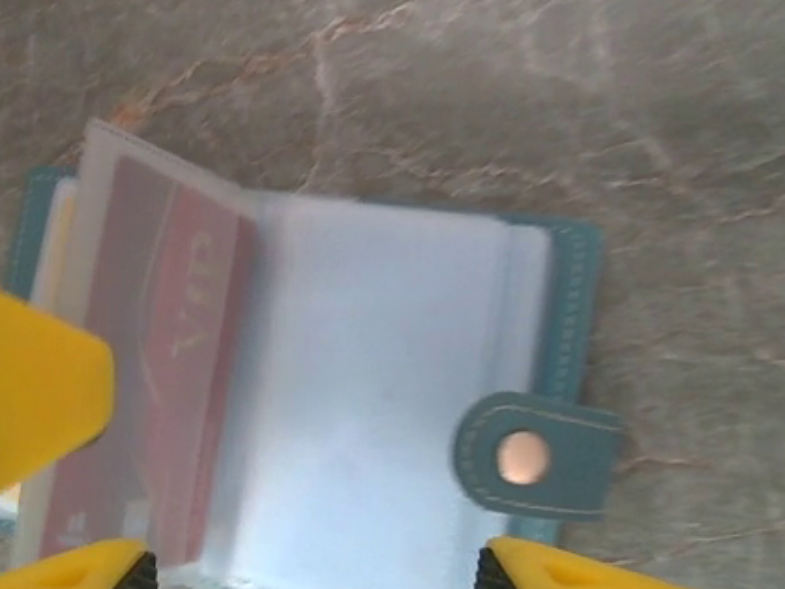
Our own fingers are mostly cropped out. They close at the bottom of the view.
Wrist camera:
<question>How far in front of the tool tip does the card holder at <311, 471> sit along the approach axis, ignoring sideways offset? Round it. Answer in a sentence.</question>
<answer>Ignoring sideways offset, the card holder at <311, 471> is ahead of the fingertips along the tool axis by 3 inches.</answer>
